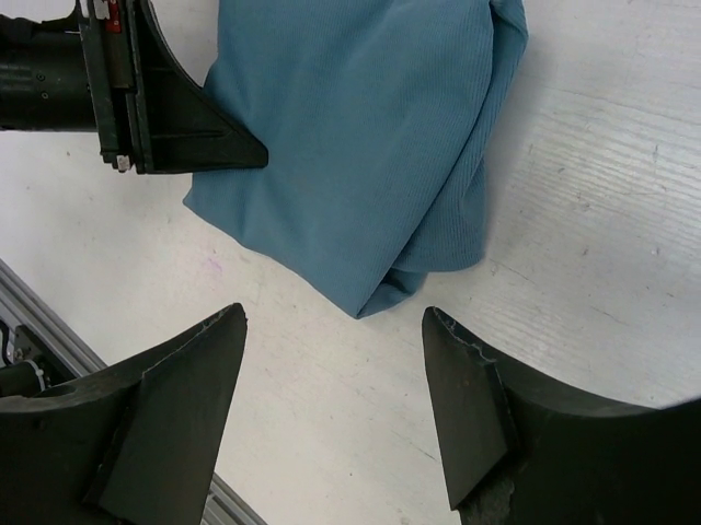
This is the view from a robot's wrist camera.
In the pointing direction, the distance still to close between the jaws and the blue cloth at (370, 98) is 0.147 m.
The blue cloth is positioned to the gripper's right.
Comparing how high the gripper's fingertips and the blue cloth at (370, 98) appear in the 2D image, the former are lower.
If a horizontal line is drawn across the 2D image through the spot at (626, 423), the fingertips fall above it.
